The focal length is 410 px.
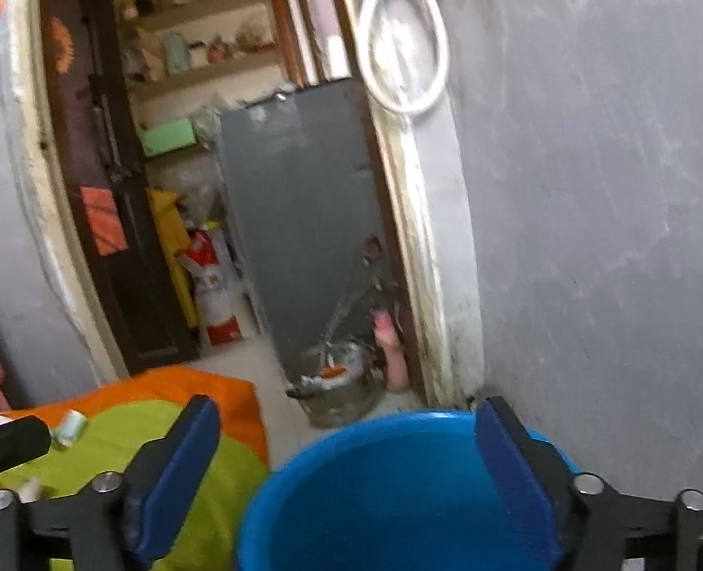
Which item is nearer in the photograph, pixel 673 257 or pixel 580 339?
pixel 673 257

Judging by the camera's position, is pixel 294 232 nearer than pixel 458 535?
No

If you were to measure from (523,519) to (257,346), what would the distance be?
155.6cm

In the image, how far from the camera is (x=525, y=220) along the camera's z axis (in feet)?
2.12

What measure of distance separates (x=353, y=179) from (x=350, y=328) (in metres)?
0.43

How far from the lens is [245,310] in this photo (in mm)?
1683

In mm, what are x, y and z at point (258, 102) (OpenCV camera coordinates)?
(-251, -502, 1009)

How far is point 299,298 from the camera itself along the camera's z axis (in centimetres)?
117.8

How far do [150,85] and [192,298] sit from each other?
107.8cm

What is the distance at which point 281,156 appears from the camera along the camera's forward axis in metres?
1.07

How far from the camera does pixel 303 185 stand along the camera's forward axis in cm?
110.6

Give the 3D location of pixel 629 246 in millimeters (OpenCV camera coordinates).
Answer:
(359, -52, 432)

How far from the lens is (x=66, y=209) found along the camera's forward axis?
0.66 metres

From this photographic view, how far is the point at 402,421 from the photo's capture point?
1.273ft

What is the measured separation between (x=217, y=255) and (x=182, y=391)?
1.34 metres

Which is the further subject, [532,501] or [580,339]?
[580,339]

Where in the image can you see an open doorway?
(214, 149)

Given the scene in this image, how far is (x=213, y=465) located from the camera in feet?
0.92
